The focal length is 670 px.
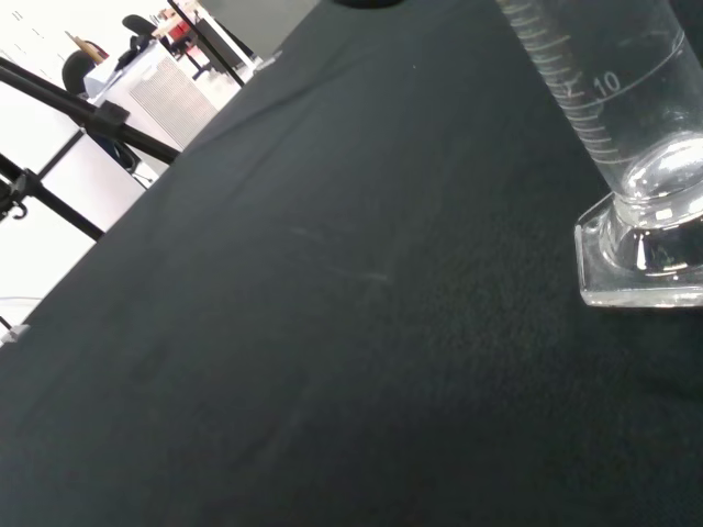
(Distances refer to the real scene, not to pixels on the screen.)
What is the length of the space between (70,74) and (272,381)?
4.45m

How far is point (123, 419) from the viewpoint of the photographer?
312 millimetres

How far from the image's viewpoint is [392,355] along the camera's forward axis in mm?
214

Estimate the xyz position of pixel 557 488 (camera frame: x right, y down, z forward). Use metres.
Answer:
(0.043, 0.047, 0.143)

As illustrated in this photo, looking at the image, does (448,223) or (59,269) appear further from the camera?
(59,269)

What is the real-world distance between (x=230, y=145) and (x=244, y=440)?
0.42 meters

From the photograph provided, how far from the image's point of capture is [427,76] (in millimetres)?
393

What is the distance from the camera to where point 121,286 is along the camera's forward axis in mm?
487

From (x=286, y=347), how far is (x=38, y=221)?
77.54 inches

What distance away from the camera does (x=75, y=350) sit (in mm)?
442

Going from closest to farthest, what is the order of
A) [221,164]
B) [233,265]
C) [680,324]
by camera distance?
[680,324] < [233,265] < [221,164]

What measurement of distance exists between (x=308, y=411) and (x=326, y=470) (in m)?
0.03

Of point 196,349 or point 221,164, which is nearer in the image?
point 196,349

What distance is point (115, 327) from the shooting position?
422mm

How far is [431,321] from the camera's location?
21.4cm

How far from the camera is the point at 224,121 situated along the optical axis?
2.328ft

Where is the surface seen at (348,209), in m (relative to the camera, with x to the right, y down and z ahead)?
(-0.003, -0.027, 0.324)

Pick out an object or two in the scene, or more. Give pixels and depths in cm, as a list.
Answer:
- cloth (307, 309): 27.6 cm
- cylinder (643, 248): 16.6 cm
